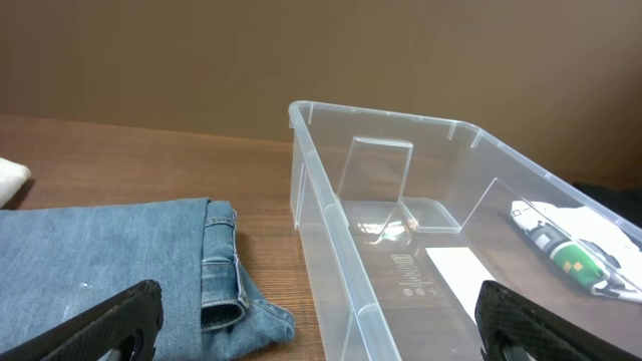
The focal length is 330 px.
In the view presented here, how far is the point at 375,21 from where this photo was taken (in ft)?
1.774

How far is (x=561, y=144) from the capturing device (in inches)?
29.40

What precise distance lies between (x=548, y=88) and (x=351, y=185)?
0.502m

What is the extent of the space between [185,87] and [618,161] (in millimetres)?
1011

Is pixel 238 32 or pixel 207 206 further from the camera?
pixel 238 32

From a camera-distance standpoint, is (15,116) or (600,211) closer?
(600,211)

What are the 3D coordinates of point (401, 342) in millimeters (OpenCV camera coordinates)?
(71, 143, 288)

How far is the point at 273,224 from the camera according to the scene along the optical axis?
1.329 ft

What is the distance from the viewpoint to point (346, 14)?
528 mm

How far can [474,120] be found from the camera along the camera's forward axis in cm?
67.6

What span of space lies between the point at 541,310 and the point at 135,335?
0.098m

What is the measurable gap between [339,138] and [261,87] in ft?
0.714

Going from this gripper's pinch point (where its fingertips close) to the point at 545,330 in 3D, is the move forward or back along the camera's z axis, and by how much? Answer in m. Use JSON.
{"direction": "back", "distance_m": 0.029}

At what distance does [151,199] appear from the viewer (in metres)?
0.403

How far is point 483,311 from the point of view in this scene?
3.61 inches

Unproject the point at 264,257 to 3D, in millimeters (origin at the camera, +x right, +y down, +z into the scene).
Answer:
(-63, 82, 352)

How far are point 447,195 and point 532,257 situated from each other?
0.160 m

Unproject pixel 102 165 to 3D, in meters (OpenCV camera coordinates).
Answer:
(-0.304, -0.021, 0.447)

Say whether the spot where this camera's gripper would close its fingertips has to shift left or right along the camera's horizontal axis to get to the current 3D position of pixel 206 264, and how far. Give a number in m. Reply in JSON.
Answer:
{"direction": "left", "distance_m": 0.094}

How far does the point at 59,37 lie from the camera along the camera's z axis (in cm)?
48.4

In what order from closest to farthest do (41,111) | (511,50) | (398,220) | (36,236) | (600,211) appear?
(36,236)
(600,211)
(398,220)
(41,111)
(511,50)

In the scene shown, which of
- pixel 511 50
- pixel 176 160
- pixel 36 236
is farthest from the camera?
pixel 511 50

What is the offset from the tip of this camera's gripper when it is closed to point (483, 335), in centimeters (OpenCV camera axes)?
(4.7, 1.0, -0.3)

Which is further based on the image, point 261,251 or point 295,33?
point 295,33

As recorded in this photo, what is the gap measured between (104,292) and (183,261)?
55 mm

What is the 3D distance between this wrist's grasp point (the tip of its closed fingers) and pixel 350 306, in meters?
0.079

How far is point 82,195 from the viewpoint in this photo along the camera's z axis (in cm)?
38.7
